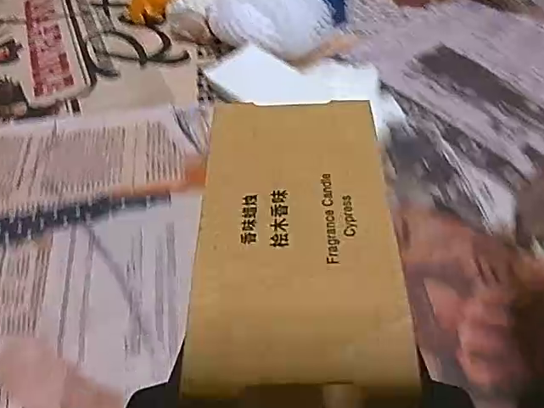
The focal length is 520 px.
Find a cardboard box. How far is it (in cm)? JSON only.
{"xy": [301, 387], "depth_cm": 8.0}
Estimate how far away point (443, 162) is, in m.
0.363
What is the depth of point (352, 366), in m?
0.081
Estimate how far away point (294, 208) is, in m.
0.104
